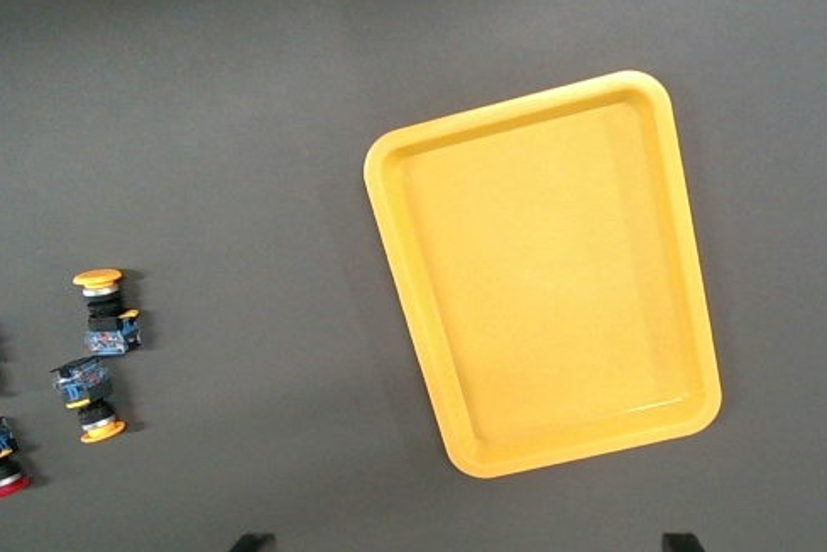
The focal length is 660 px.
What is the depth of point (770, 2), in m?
0.543
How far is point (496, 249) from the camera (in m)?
0.607
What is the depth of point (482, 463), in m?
0.642
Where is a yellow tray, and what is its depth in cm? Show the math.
Location: (535, 214)
Edges: (508, 102), (595, 454)
Apparent span = sqrt((595 - 508)^2 + (454 - 102)^2) = 363 px
True span: about 33.4 cm
Distance from the camera = focal length * true span / apparent span = 660 * 33.4 / 363 = 60.7 cm
